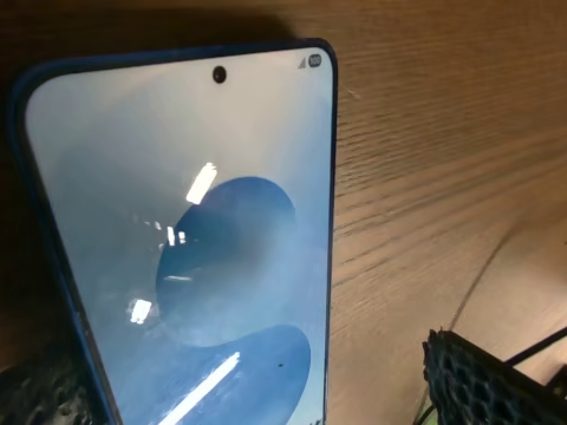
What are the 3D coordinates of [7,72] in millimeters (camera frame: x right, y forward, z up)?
(-51, 69, 26)

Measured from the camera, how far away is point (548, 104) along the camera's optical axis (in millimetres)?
204

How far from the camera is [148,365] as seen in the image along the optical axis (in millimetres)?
92

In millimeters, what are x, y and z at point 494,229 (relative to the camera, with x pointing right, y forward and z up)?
(118, 215, -10)

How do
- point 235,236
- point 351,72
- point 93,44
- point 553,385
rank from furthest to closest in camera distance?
point 553,385 > point 351,72 > point 235,236 > point 93,44

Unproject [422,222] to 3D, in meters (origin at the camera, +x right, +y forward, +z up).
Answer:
(0.061, 0.169, -0.004)

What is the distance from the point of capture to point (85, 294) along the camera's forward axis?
77mm

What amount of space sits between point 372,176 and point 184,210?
0.077 meters

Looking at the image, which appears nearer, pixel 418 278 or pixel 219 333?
pixel 219 333

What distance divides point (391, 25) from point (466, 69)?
4.8 centimetres

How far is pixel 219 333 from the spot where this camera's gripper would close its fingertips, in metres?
0.018

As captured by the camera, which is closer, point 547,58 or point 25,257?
point 25,257

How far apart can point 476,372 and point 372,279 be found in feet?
0.252

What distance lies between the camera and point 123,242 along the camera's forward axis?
7.9 cm

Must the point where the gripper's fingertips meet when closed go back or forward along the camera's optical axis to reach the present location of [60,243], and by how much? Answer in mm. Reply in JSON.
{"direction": "back", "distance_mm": 23}

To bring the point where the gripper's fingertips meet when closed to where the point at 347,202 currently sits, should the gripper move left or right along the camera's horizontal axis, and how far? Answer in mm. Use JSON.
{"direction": "right", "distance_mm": 25}

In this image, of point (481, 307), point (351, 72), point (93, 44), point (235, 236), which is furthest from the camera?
point (481, 307)

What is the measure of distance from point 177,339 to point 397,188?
0.098 m

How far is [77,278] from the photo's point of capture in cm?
7.5

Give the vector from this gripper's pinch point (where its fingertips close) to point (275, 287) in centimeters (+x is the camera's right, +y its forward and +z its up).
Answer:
(0.0, 1.6, 1.2)

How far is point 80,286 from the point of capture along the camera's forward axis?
0.076 meters

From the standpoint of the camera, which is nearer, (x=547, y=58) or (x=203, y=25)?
(x=203, y=25)

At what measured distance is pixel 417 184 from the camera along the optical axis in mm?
157

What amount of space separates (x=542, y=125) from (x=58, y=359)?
23.9cm

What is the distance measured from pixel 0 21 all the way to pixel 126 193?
0.120 ft

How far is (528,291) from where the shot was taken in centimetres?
28.7

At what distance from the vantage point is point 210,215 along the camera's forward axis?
9.1 cm
